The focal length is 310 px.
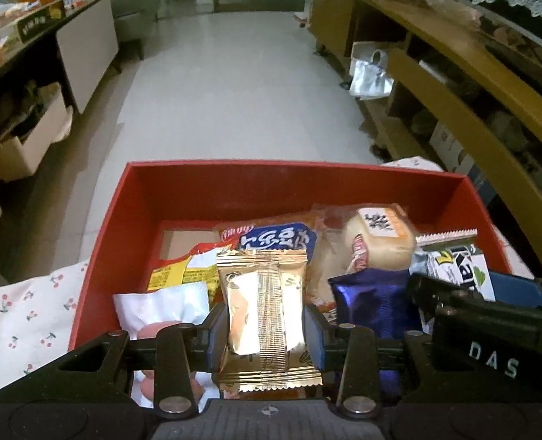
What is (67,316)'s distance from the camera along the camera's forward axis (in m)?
0.206

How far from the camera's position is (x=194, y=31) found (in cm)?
161.0

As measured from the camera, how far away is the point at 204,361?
0.319ft

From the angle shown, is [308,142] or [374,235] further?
[308,142]

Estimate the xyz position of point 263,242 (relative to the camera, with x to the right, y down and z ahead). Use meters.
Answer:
(-0.005, 0.016, 0.221)

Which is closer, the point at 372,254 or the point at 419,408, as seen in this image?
the point at 419,408

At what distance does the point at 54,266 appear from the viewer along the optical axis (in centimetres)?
55.3

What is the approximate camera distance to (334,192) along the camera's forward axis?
25.2cm

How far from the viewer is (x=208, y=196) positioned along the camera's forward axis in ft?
0.832

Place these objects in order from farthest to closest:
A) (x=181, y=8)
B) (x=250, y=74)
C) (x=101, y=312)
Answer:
(x=181, y=8), (x=250, y=74), (x=101, y=312)

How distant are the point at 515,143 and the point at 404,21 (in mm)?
347

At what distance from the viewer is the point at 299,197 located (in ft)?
0.843

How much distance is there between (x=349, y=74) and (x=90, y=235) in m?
0.842

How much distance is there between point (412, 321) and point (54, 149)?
80.7 centimetres

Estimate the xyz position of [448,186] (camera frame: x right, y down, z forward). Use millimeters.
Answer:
(157, -32, 244)

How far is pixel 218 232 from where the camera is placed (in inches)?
10.63

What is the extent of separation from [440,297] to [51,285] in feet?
0.948
